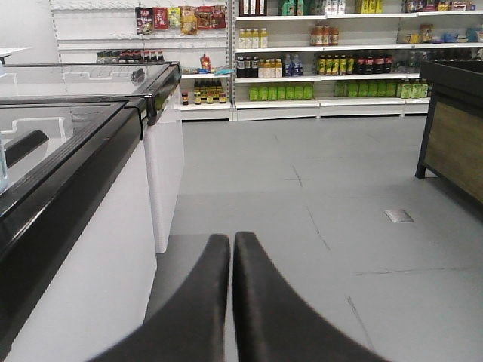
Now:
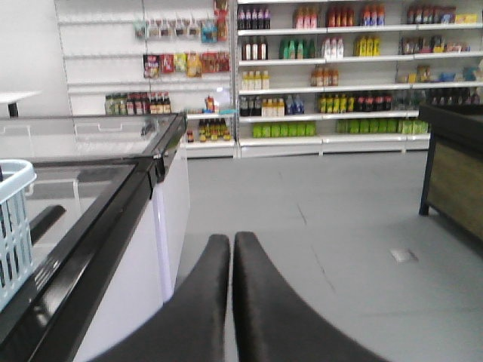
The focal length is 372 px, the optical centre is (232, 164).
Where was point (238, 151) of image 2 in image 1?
[234, 114]
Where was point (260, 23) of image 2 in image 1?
out of view
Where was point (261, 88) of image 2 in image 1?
[259, 47]
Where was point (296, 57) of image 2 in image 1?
[295, 13]
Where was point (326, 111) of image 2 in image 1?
[325, 73]
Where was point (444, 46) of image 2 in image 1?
[449, 4]
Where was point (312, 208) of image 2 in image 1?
[307, 168]
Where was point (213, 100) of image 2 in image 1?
[209, 60]
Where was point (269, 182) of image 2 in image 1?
[264, 143]
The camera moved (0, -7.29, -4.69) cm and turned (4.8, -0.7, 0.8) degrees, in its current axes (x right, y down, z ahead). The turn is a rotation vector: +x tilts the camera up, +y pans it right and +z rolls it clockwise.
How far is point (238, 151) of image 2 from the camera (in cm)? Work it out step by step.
In image 1: (234, 114)
Lens distortion: small
Without the rotation = (234, 114) rotated by (-4.8, 0.7, -0.8) degrees = (238, 145)
Disparity in y = 145 − 151 = -6 px, too small to triangulate
Estimated depth ≈ 402.6 cm
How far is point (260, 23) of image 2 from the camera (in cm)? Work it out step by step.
In image 1: out of view, so can't triangulate
Estimated depth ≈ 380.6 cm
